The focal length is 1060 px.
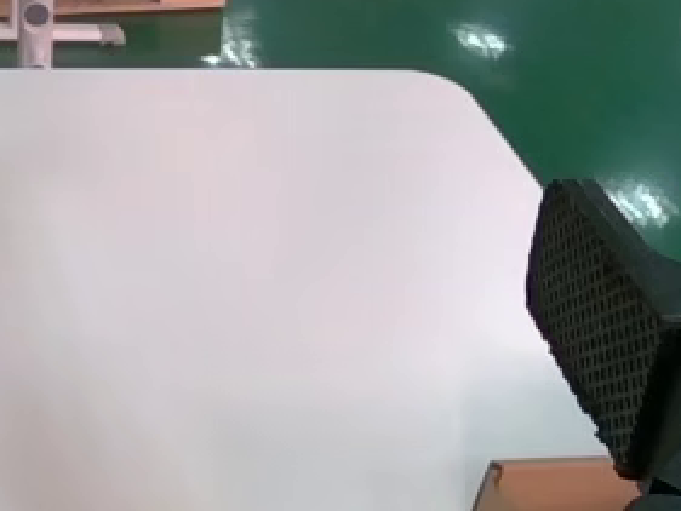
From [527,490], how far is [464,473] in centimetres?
5.8

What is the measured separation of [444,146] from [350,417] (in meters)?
0.296

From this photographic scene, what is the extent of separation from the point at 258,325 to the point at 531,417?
168 mm

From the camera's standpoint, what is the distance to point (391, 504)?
585mm

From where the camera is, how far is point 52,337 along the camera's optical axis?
25.42 inches

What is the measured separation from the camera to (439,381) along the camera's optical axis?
659 millimetres

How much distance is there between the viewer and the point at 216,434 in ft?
1.986

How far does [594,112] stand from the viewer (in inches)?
101.76

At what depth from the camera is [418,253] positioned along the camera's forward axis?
0.746 metres

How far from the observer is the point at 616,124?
2557 millimetres

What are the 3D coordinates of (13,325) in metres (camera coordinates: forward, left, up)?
(0.649, 0.206, -0.045)

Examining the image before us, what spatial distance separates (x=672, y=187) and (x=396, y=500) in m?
1.937

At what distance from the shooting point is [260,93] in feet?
2.913

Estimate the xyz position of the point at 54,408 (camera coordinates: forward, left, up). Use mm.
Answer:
(603, 166, -89)

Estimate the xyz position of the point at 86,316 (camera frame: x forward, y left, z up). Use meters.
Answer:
(0.664, 0.162, -0.039)

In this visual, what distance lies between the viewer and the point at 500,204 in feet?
2.619
